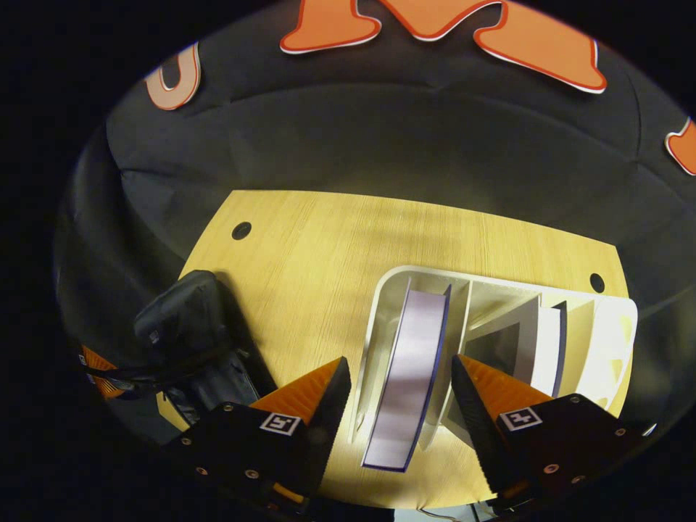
### How far does the camera sit from the spot at column 230, row 292?
Options: 0.216 meters | 0.892 meters | 0.439 meters | 0.106 meters
0.439 meters

### Given the spot at column 467, row 309 and the spot at column 320, row 117, return the one closer to the camera.
Options: the spot at column 467, row 309 | the spot at column 320, row 117
the spot at column 467, row 309

### From the camera, how far is the spot at column 222, row 293?
Options: 0.799 meters | 0.395 meters
0.395 meters

### i need the depth for the spot at column 570, row 354
Options: 0.533 meters | 0.978 meters | 0.290 meters | 0.158 meters
0.158 meters

